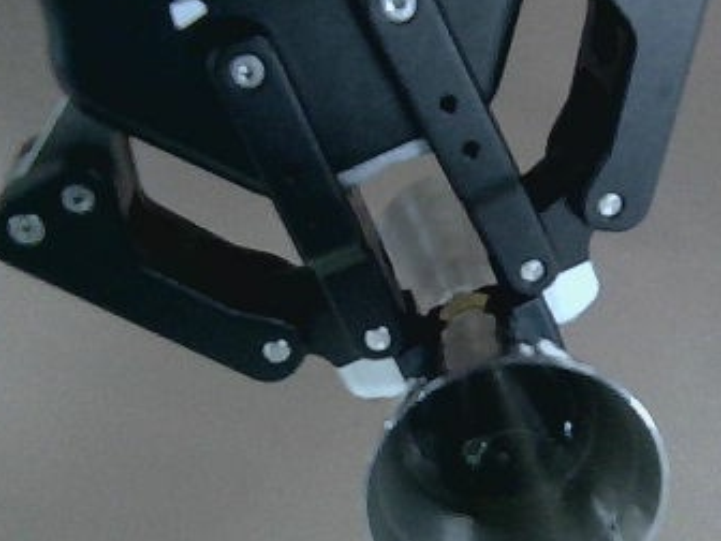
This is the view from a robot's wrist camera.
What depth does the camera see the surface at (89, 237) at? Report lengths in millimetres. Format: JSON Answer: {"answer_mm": 173}
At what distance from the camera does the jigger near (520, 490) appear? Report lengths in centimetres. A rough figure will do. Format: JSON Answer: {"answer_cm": 17}
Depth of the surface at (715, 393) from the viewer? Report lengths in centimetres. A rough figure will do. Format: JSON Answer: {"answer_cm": 36}
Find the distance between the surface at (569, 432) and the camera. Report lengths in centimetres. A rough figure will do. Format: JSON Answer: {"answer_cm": 17}
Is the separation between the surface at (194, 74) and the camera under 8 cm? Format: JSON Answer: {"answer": false}
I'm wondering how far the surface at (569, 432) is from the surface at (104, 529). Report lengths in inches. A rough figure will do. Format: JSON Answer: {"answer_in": 10}
